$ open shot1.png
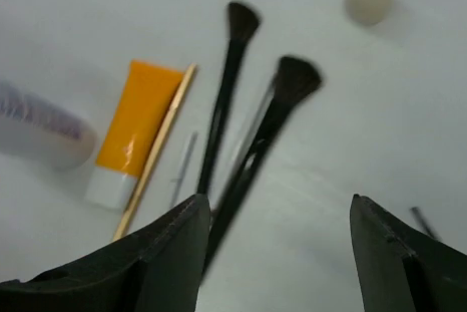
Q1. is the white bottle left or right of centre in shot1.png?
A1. left

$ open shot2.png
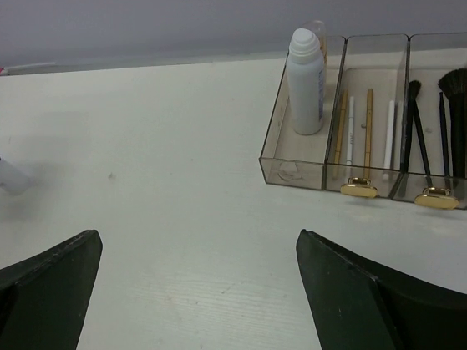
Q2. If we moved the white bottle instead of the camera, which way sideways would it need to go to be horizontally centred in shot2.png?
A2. left

